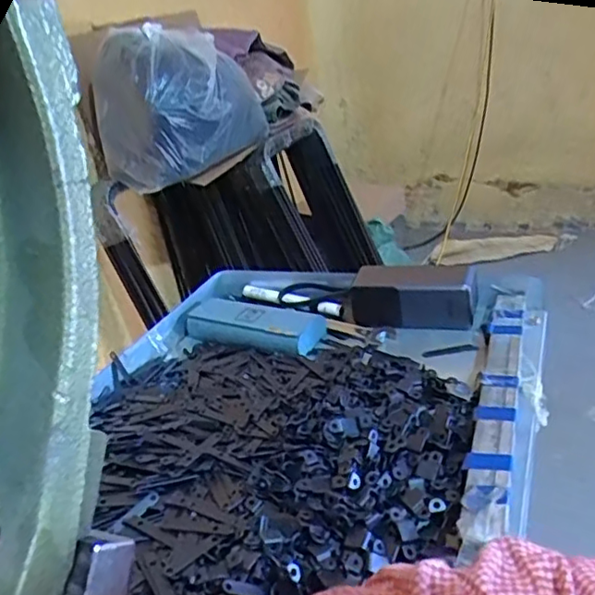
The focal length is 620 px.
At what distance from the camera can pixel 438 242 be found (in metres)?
2.51

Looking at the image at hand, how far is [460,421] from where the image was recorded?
0.50m

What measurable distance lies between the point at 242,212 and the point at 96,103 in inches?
18.14

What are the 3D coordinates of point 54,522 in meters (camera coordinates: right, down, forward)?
(-0.073, 0.068, 0.187)

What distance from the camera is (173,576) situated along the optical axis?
397 millimetres

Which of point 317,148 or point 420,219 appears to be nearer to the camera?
point 317,148

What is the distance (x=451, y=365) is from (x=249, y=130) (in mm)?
1078

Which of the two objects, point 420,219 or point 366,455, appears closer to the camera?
point 366,455

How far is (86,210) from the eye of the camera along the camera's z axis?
0.20 m

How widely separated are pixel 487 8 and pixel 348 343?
152.6cm

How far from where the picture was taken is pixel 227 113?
1.37m

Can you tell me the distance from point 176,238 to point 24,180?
1608 millimetres

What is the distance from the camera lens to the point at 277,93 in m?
1.57

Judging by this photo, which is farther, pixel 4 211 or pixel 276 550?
pixel 276 550

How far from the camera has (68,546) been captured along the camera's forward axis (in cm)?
19.2

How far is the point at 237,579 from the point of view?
1.271 ft

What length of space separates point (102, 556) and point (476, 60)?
2.00m

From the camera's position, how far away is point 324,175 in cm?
178.9

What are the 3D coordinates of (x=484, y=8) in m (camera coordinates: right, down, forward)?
(0.541, -0.834, 1.798)

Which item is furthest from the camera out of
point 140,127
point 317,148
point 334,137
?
point 334,137

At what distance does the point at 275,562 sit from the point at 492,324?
0.33 metres

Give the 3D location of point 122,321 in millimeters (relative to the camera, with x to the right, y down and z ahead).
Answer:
(-466, 63, 1658)

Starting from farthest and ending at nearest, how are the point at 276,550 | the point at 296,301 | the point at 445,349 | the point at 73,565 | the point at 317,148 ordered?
the point at 317,148 > the point at 296,301 > the point at 445,349 > the point at 276,550 > the point at 73,565
